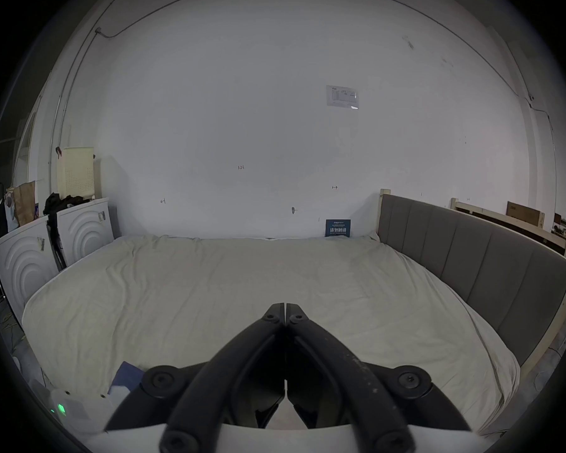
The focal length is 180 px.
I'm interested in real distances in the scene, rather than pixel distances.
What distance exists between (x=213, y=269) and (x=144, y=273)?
0.338 metres

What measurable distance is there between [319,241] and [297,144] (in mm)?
622

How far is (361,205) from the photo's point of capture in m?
1.138

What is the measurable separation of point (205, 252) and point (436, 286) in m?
1.068

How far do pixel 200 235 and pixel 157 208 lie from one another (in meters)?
0.425

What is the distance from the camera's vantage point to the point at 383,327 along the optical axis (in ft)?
1.252

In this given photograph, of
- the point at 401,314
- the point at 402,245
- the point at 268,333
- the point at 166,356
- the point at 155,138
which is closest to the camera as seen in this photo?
the point at 268,333

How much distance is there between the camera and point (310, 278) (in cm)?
66.0

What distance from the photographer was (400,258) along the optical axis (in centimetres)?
71.9

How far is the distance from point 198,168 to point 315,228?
35.12 inches

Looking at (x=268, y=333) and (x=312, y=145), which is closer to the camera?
(x=268, y=333)

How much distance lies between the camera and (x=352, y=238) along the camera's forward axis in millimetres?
1087

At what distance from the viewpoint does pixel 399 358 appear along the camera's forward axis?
0.918 feet

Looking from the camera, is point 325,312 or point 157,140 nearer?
point 325,312

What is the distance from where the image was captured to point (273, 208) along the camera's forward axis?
1.153 m

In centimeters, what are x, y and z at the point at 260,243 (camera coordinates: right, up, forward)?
(-13.1, -10.2, 104.4)

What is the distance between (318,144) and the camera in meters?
1.044

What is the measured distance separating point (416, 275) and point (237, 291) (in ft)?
2.243

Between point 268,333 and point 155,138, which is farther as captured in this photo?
point 155,138

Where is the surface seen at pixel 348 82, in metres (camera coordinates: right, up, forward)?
(0.439, 0.993, 0.912)

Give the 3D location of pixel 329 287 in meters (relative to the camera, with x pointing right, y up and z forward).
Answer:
(0.164, -0.216, 0.590)

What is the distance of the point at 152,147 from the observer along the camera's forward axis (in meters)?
1.042

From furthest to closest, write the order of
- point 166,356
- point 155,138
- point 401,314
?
point 155,138, point 401,314, point 166,356
